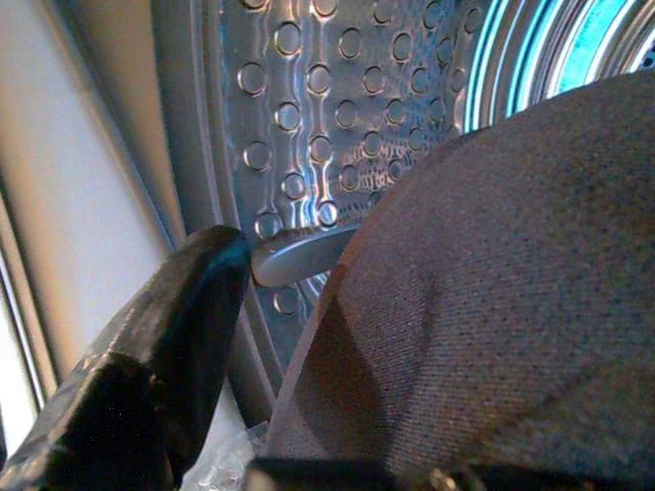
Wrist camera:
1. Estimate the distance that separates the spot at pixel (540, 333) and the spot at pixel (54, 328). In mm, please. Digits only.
188
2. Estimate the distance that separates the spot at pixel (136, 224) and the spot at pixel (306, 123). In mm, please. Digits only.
187
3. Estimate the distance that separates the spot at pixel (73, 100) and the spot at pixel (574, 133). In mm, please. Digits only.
188
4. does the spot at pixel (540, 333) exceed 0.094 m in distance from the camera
No
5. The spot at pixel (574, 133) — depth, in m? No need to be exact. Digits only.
0.08
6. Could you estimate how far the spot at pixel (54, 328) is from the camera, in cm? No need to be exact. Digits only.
17
